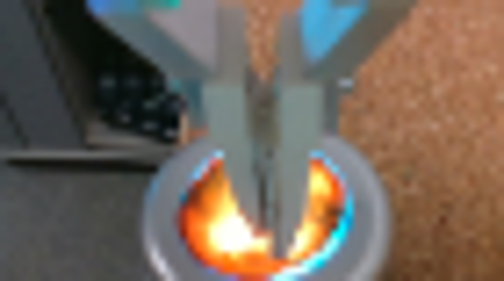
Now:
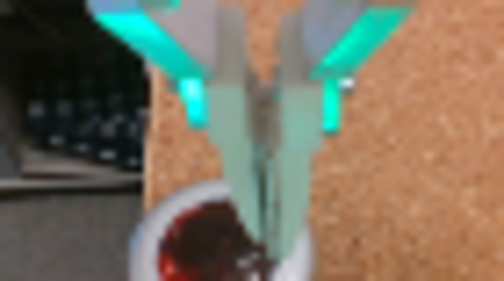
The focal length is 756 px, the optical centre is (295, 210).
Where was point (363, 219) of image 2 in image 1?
[454, 192]
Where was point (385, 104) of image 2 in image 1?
[494, 53]
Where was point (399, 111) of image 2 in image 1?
out of view
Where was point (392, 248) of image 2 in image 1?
[492, 234]
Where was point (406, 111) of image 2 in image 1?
out of view
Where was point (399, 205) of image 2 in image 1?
out of view
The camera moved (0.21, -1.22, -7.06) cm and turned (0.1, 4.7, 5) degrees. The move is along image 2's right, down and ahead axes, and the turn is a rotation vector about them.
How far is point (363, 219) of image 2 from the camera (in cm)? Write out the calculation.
Same point in image 1: (454, 192)
Lens distortion: small
Without the rotation = (454, 192) rotated by (-0.1, -4.7, -5) degrees = (388, 183)
Disparity in y = 183 − 219 = -36 px
Pixels from centre = 183 − 210 = -27 px
Depth = (focal length × move down − pixels from centre × move ahead) / disparity = (756 × (-1.22) − (-27) × (-7.06)) / (-36) = (-922.32 − 190.62) / (-36) = -1112.94 / (-36) = 30.9 cm
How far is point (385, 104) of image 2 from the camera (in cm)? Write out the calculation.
Same point in image 1: (494, 53)
Lens distortion: small
Without the rotation = (494, 53) rotated by (-0.1, -4.7, -5) degrees = (415, 43)
Disparity in y = 43 − 104 = -61 px
Pixels from centre = 43 − 210 = -167 px
Depth = (focal length × move down − pixels from centre × move ahead) / disparity = (756 × (-1.22) − (-167) × (-7.06)) / (-61) = (-922.32 − 1179.02) / (-61) = -2101.34 / (-61) = 34.4 cm
